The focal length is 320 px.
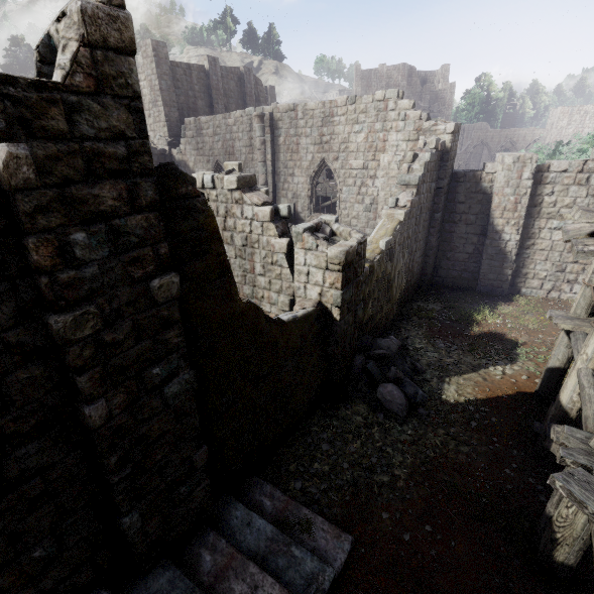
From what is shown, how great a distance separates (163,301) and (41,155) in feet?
5.89

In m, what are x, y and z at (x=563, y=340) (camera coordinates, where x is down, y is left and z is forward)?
(1.07, -6.64, 8.31)

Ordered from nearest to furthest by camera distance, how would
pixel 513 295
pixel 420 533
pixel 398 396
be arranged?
1. pixel 420 533
2. pixel 398 396
3. pixel 513 295

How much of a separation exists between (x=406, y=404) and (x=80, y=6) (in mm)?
9448

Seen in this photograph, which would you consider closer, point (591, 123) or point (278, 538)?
point (278, 538)

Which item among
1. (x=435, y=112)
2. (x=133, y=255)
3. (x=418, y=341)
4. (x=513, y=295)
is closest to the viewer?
(x=133, y=255)

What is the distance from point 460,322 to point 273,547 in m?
11.1

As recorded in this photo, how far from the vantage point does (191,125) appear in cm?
2185

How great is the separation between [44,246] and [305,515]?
6121 millimetres

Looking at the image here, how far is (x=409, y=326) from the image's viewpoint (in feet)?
43.1

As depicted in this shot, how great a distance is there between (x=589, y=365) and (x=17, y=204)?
8.70m

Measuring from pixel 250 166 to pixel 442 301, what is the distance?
545 inches

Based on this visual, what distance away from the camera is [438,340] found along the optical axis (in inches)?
478

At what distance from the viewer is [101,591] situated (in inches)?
167

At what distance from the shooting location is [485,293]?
53.2ft

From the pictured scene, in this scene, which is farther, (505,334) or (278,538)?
(505,334)

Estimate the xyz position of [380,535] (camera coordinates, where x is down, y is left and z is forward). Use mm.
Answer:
(4277, -1498, 5962)

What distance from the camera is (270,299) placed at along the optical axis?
9647 mm

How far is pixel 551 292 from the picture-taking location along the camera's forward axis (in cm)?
1563

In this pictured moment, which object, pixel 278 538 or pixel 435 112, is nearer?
pixel 278 538

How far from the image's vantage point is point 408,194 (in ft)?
40.5

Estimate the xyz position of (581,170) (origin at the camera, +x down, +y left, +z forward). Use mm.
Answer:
(-5172, -11584, 13428)

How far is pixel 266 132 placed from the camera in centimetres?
1830
